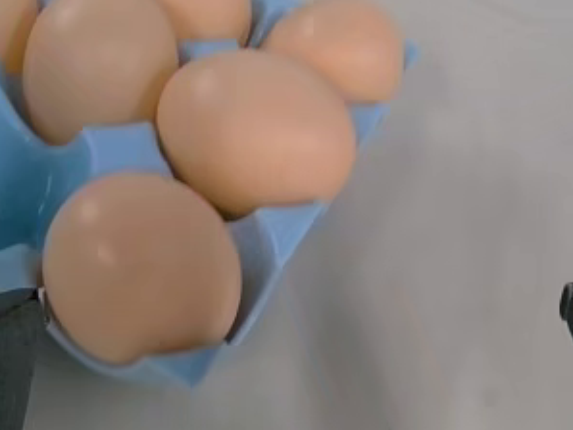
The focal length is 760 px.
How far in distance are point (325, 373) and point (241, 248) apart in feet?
0.124

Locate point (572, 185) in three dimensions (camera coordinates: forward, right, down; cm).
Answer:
(24.0, 8.9, -0.9)

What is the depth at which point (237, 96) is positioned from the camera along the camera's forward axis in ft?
0.582

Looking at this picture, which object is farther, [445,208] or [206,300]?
[445,208]

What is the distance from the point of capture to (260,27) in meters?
0.234

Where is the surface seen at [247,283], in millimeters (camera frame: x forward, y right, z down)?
(162, -8, 15)

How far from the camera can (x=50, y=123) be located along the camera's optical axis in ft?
0.617

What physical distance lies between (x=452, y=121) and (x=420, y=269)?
0.231 feet

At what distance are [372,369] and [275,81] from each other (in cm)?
7.2

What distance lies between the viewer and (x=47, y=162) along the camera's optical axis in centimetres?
18.6

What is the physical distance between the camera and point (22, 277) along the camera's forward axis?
14.8 cm

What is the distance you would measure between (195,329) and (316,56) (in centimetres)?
9.0

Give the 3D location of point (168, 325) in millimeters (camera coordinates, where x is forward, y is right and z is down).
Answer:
(145, -22, 21)

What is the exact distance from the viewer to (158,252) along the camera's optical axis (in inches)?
5.67

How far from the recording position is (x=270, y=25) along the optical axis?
0.768ft

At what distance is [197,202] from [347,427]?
0.061 m

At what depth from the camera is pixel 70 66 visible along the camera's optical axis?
0.185 meters

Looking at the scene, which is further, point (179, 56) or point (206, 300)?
point (179, 56)

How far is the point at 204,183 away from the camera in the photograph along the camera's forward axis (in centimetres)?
17.6

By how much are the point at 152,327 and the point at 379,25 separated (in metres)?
0.114
